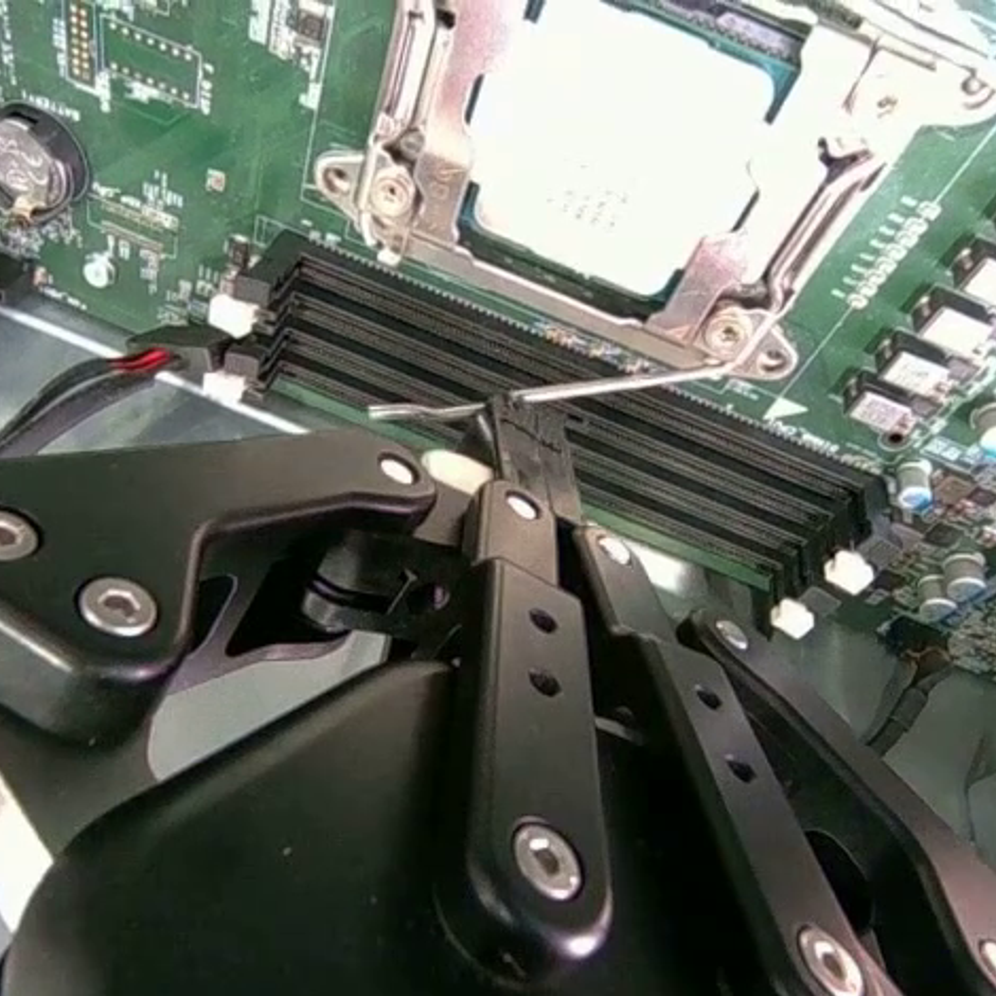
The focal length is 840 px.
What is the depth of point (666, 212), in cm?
14.6
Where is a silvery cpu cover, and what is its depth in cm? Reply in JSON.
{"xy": [414, 119], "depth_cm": 14.7}
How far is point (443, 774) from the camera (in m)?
0.08
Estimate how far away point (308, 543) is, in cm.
10.7
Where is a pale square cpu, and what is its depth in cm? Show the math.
Pixel: (615, 151)
Edges: (488, 90), (743, 201)
Apparent size = √((743 − 488)² + (201 − 90)²) = 278 px
True size ≈ 4.7 cm
Distance = focal length × true size ÷ apparent size = 840 × 4.7 ÷ 278 = 14.2 cm
